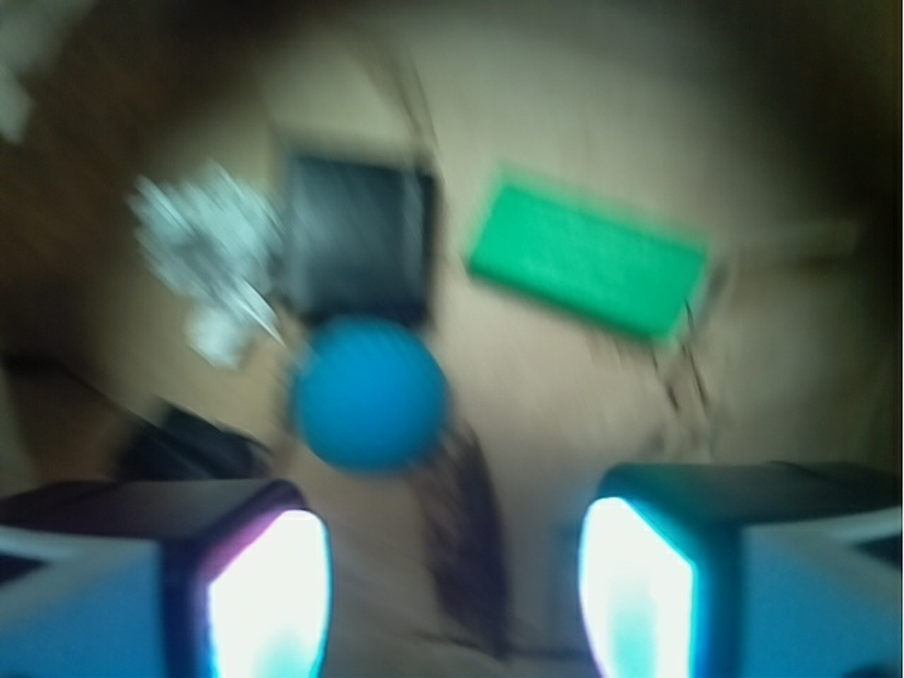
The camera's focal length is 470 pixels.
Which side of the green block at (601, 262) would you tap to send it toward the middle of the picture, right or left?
right
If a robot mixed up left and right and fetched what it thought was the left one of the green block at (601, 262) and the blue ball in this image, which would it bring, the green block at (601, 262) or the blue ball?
the green block
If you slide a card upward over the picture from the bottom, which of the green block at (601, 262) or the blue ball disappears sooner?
the blue ball
